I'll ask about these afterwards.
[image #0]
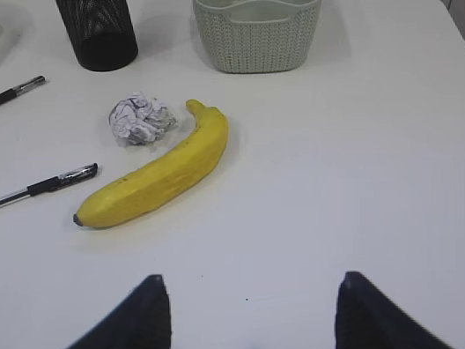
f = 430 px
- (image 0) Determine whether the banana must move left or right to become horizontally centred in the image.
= right
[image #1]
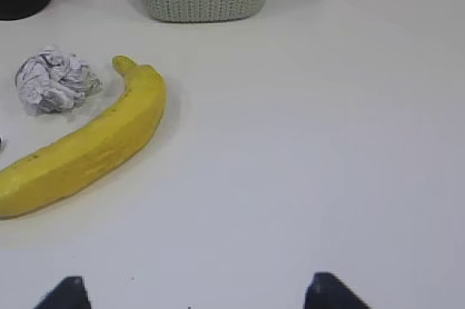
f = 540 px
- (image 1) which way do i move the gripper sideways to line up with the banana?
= left
